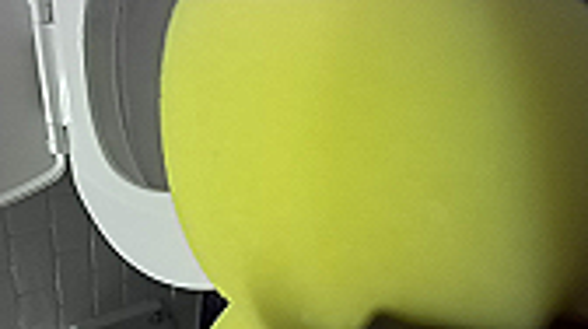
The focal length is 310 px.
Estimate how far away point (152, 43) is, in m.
0.419
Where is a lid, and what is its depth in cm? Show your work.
Location: (33, 162)
Edge pixels: (31, 26), (31, 194)
Size in the image = 194 - 26 = 168 px
True size ~ 22.0 cm
Distance = focal length * true size / size in the image = 310 * 22.0 / 168 = 40.6 cm
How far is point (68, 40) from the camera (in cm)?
37.2
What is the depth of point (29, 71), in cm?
39.6
